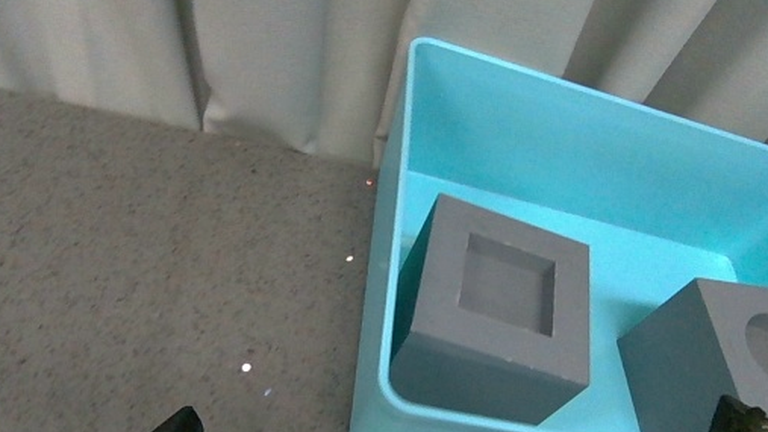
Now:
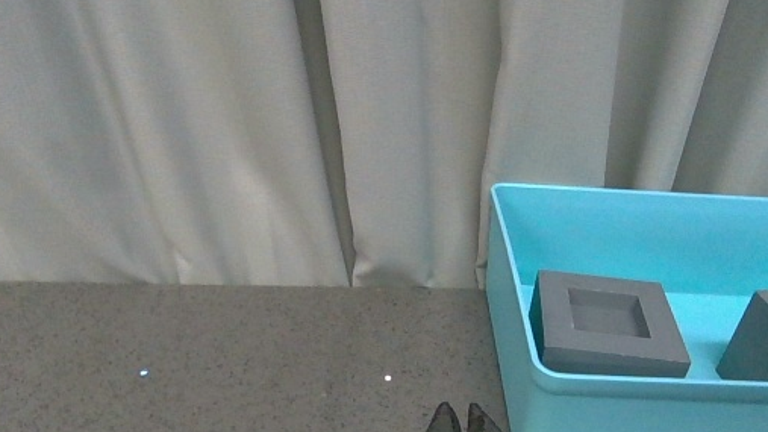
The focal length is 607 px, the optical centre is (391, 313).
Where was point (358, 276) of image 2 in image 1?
[210, 120]
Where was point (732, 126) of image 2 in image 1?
[749, 33]
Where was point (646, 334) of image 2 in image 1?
[547, 326]
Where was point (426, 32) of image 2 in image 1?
out of view
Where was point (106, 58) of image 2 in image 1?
out of view
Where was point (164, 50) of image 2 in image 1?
out of view
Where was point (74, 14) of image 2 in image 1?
out of view
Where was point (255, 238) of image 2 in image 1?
[58, 32]
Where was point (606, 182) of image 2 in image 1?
[568, 70]
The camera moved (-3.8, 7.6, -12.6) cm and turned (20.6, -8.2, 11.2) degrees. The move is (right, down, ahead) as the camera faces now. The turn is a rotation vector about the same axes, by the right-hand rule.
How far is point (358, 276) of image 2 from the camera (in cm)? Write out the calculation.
Same point in image 1: (210, 120)
Lens distortion: small
With the camera's turn undone = (210, 120) rotated by (-20.6, 8.2, -11.2) degrees = (296, 374)
Parallax in y = 374 - 276 = 98 px
Pixels from centre = 374 - 313 = 61 px
Depth = (focal length * move down - pixels from centre * move ahead) / parallax = (607 * 7.6 - 61 * (-12.6)) / 98 = (4613.2 - (-768.6)) / 98 = 5381.8 / 98 = 54.9 cm
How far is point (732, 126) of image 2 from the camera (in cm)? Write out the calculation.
Same point in image 1: (749, 33)
Lens distortion: small
With the camera's turn undone = (749, 33) rotated by (-20.6, 8.2, -11.2) degrees = (785, 186)
Parallax in y = 186 - 126 = 60 px
Pixels from centre = 186 - 313 = -127 px
Depth = (focal length * move down - pixels from centre * move ahead) / parallax = (607 * 7.6 - (-127) * (-12.6)) / 60 = (4613.2 - 1600.2) / 60 = 3013 / 60 = 50.2 cm
